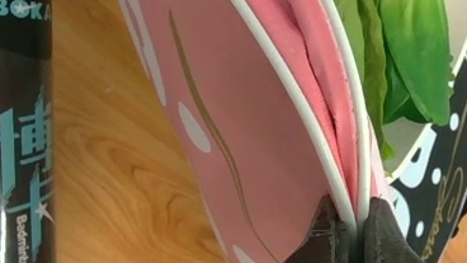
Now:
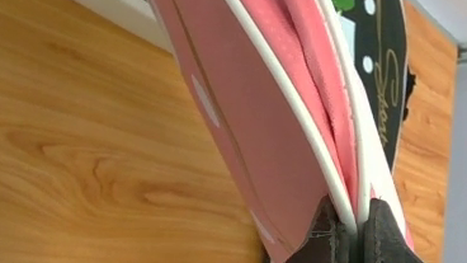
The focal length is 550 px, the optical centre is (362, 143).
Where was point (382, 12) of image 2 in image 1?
[463, 130]
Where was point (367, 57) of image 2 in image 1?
[437, 169]
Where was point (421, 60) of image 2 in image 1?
out of view
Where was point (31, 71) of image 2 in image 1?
[151, 99]
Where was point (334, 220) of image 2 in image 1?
on the gripper
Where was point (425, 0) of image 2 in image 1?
out of view
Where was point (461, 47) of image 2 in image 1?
out of view
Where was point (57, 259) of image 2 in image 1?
out of view
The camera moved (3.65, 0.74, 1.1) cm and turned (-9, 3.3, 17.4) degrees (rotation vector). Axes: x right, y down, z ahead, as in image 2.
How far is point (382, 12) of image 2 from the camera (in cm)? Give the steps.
Same point in image 1: (463, 130)
Lens distortion: small
With the camera's turn undone = (463, 130) rotated by (9, -3.3, -17.4) degrees = (411, 19)
Shift in x = 411 - 382 = 29 px
Pixels from centre = 411 - 362 = 49 px
Depth = (focal length * move right - pixels from centre * move ahead) / shift = (550 * 3.65 - 49 * 1.1) / 29 = (2007.5 - 53.9) / 29 = 1953.6 / 29 = 67.4 cm
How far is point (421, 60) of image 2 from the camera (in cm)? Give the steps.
Same point in image 1: out of view, so can't triangulate
Estimated depth: about 82.5 cm
